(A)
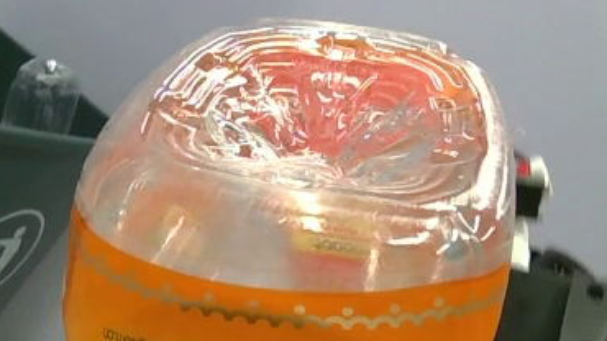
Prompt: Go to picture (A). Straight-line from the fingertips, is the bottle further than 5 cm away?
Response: yes

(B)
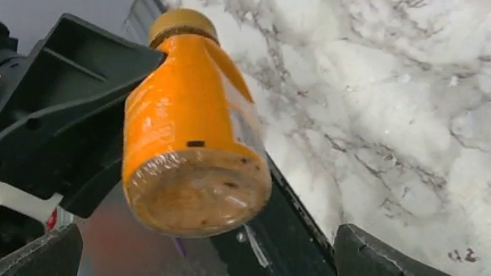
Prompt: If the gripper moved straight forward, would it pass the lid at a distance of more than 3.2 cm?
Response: no

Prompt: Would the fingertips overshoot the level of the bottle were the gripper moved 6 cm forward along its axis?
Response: yes

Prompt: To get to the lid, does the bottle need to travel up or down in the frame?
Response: up

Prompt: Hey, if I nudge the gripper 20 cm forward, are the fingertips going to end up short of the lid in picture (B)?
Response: no

